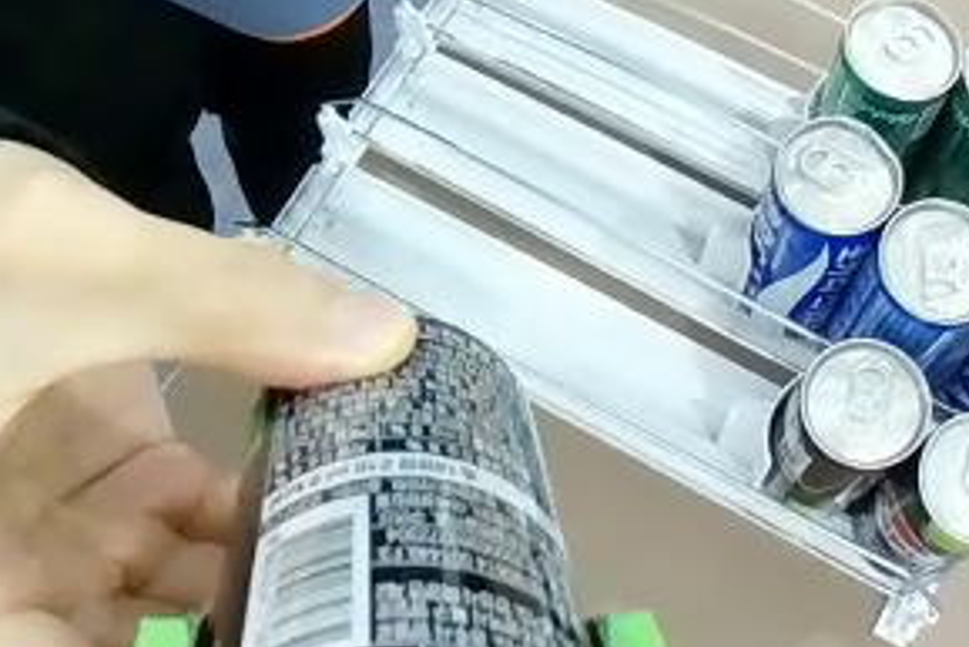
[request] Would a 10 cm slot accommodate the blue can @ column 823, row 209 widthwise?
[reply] yep
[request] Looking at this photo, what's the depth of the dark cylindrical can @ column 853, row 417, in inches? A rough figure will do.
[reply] 17 in
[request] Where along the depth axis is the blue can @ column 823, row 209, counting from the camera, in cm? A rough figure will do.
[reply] 45 cm
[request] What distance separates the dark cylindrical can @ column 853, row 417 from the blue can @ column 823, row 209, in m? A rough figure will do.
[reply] 0.08 m
